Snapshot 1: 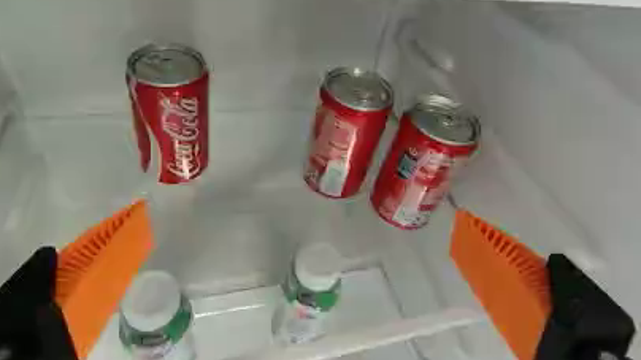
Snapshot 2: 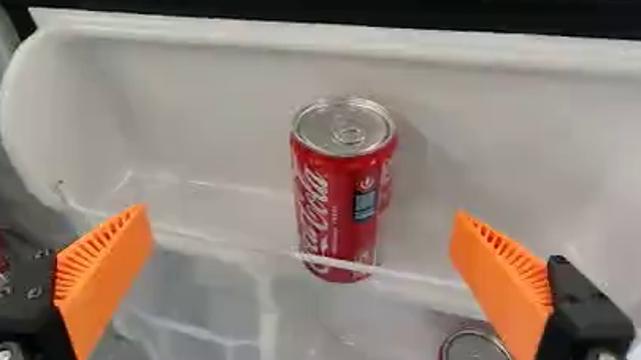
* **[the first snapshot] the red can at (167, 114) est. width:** 54 mm
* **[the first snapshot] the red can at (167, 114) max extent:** 109 mm
